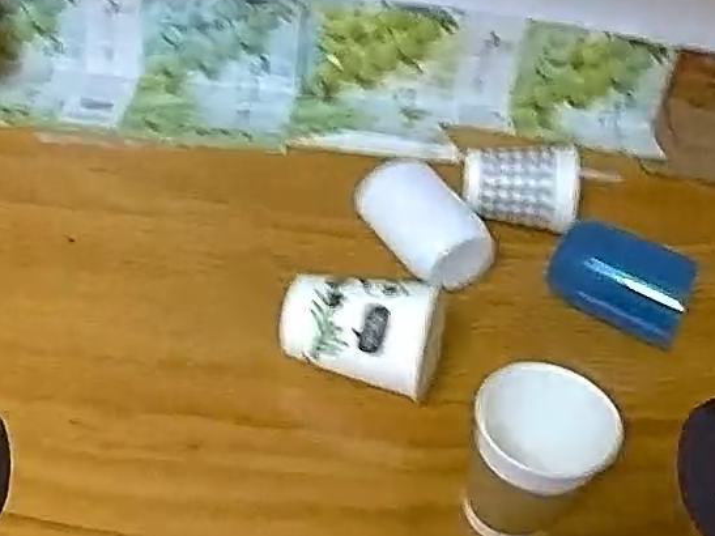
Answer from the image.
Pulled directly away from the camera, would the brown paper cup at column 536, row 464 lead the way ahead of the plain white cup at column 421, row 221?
no
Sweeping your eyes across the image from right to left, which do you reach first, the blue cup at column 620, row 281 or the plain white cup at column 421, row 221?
the blue cup
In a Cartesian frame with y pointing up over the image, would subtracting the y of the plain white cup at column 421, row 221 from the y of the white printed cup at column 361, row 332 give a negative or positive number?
negative
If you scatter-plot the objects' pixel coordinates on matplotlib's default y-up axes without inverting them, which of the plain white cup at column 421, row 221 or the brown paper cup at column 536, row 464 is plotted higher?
the brown paper cup
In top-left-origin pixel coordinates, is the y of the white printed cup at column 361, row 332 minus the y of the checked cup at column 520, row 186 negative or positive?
positive
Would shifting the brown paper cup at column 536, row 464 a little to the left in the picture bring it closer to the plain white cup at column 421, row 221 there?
yes
